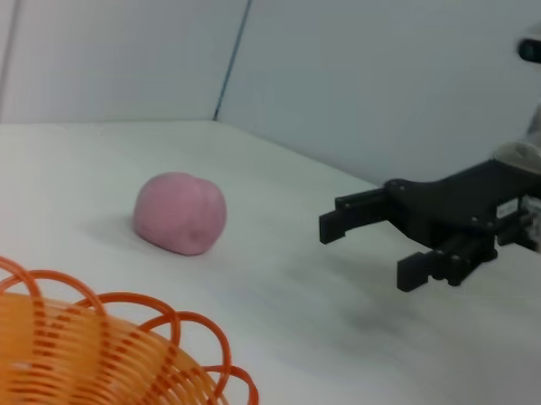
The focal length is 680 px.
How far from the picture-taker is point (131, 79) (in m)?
0.739

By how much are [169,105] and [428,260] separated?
511 millimetres

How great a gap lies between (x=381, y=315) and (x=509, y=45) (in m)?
0.468

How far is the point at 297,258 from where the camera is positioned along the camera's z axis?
507mm

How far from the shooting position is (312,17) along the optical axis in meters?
0.873

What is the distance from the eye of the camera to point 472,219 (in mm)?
396

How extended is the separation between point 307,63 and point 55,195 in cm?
49.2

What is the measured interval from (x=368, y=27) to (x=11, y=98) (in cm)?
44.8

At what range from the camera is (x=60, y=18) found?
2.030 ft

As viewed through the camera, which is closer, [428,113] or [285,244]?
[285,244]

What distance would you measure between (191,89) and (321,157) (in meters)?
0.190

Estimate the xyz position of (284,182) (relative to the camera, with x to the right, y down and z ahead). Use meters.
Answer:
(0.015, -0.021, 0.715)

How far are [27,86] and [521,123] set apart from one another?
1.782 feet

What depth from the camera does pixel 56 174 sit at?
513 mm

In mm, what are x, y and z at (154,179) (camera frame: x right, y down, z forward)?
(-75, -15, 436)

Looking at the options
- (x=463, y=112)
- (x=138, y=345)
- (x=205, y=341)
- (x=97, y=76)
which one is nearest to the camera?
(x=138, y=345)

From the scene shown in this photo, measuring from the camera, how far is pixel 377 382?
366 mm

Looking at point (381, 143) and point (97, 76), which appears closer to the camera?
point (97, 76)

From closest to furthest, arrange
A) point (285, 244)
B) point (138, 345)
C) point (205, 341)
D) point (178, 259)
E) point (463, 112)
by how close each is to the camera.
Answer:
point (138, 345), point (205, 341), point (178, 259), point (285, 244), point (463, 112)

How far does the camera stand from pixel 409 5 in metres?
0.829

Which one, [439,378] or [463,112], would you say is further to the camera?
[463,112]

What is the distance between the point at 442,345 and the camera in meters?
0.441

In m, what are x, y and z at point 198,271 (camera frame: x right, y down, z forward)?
(-0.045, 0.043, 0.423)
